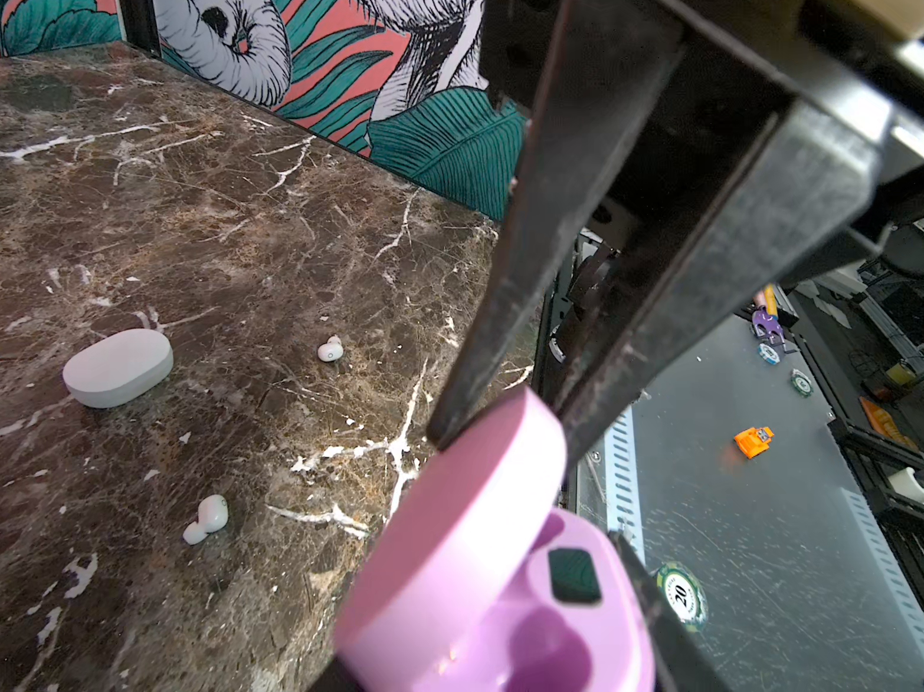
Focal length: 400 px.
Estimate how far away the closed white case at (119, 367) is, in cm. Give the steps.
True span ≈ 4.7 cm
Edge pixels: (104, 338), (135, 398)
Apparent span = √((135 − 104)² + (398 − 338)²) = 68 px
Distance from the camera = focal length × true span / apparent span = 400 × 4.7 / 68 = 27.6 cm
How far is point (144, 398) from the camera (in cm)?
29.6
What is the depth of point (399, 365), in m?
0.40
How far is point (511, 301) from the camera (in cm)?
6.9
